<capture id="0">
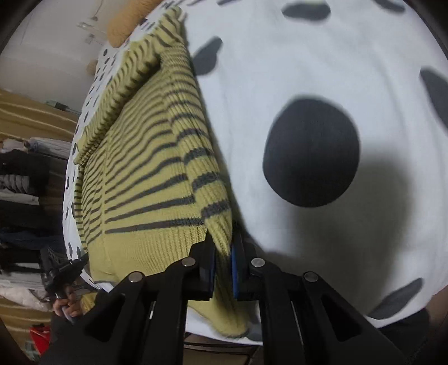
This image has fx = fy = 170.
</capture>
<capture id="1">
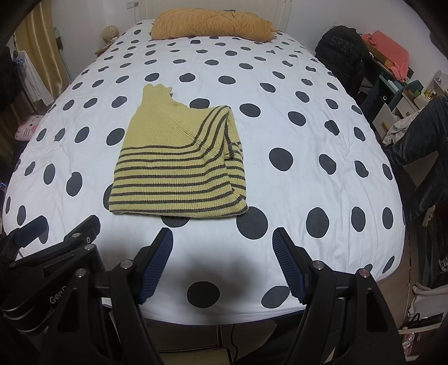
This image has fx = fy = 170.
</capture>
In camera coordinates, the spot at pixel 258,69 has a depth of 604 mm.
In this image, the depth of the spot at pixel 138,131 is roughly 329 mm.
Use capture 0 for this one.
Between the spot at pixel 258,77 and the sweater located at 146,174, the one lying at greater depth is the sweater located at 146,174.
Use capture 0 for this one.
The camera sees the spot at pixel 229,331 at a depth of 92 mm.
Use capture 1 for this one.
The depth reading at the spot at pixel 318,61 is 758 mm.
